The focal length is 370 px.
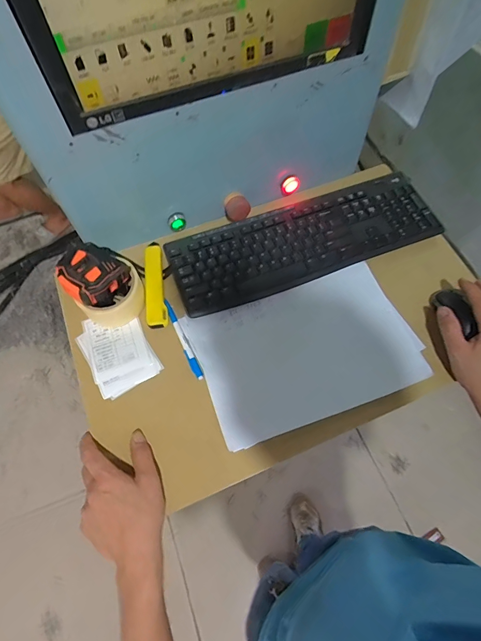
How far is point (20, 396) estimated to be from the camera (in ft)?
5.218

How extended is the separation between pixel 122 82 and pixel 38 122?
101 mm

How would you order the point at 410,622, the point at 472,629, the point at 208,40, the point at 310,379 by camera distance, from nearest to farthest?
the point at 472,629 < the point at 410,622 < the point at 208,40 < the point at 310,379

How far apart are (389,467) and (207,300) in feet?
4.128

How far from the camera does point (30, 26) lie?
332 mm

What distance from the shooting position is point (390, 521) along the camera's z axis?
4.580ft

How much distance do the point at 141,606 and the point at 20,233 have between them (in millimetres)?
1993

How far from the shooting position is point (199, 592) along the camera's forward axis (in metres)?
1.311

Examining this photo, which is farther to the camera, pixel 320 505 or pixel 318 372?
pixel 320 505

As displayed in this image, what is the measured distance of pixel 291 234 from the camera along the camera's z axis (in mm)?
593

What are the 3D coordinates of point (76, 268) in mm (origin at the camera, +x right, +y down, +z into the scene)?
(-213, -68, 487)

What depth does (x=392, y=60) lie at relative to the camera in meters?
0.621

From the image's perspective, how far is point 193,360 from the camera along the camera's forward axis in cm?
52.3

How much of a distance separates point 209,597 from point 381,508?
699 mm

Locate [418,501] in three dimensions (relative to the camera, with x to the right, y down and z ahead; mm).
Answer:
(675, 688, 1417)

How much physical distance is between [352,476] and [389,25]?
1.405 meters

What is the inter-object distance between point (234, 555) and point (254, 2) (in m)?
1.504

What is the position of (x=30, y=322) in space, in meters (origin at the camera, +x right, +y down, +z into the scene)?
(-0.957, 0.009, 1.707)

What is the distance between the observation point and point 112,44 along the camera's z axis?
0.369 meters

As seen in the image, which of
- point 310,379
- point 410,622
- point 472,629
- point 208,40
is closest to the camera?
point 472,629

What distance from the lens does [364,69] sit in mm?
488

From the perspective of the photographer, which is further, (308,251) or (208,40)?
(308,251)

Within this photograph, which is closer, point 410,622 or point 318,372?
point 410,622
